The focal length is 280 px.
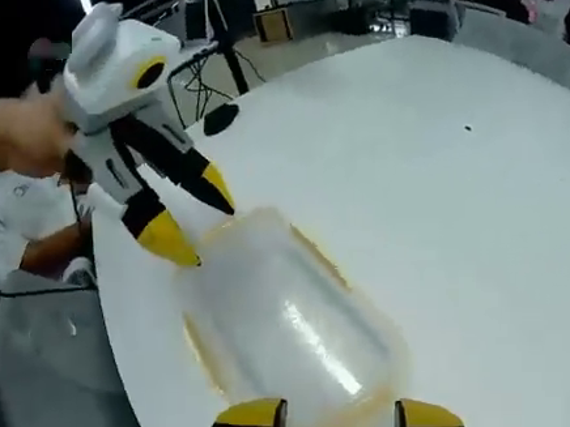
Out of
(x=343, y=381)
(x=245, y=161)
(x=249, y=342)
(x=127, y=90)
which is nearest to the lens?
(x=127, y=90)

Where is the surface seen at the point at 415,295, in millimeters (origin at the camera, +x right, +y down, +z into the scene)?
(113, 70, 214)

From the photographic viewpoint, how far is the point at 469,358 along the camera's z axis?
16.1 cm

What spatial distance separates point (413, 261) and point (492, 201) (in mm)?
133

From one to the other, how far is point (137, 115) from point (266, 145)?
0.265 m

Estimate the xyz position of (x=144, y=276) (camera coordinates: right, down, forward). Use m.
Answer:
(-0.193, 0.075, 0.334)

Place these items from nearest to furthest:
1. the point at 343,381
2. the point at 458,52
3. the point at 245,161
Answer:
the point at 343,381 < the point at 245,161 < the point at 458,52

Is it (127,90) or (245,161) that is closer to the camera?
(127,90)

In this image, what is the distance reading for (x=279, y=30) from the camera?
3857mm

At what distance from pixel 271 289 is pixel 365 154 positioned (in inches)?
8.61

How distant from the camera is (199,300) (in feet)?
0.917

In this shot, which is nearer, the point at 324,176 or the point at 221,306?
the point at 221,306

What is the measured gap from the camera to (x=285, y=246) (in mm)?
292

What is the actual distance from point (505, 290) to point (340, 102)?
41.8 cm

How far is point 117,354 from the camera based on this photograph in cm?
26.7

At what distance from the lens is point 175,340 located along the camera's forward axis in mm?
256

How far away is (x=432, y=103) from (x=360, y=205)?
0.940ft

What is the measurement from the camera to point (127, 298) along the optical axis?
320 mm

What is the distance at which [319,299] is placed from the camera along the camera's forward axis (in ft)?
0.786

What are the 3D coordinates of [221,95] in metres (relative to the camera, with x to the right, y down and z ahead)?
(-0.715, -1.281, 2.748)

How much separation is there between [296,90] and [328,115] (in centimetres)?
16.7

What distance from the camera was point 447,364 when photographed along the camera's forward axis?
0.165 metres

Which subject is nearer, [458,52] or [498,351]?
[498,351]
